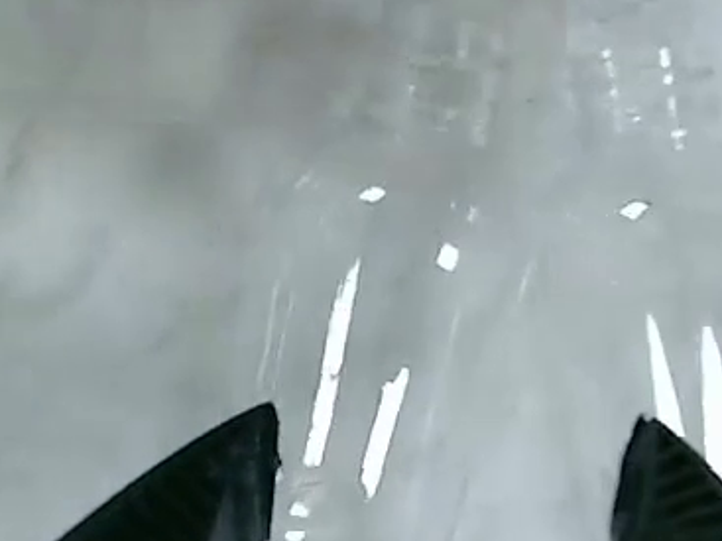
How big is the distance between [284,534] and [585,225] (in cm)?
8.4

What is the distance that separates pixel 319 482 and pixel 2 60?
0.095m

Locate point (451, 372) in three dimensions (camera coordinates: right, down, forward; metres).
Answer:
(0.017, 0.019, 0.166)

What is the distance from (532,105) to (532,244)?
0.024 m

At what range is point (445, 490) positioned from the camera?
0.174 meters

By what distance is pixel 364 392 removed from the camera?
0.167 m

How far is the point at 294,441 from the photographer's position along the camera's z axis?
0.170 meters

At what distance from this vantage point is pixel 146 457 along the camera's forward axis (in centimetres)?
16.9

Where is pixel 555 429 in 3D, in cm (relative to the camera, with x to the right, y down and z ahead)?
(3.7, 3.1, 17.1)

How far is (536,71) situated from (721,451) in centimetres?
8.3

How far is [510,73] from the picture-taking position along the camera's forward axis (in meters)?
0.150

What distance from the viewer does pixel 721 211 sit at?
15.9 centimetres

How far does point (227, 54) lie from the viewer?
148 mm

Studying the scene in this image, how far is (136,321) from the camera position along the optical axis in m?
0.161

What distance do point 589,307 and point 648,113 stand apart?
0.117 feet

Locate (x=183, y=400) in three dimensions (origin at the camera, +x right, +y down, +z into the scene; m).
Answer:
(-0.034, 0.025, 0.166)

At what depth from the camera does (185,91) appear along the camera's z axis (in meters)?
0.149

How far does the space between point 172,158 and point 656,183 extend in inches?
3.30
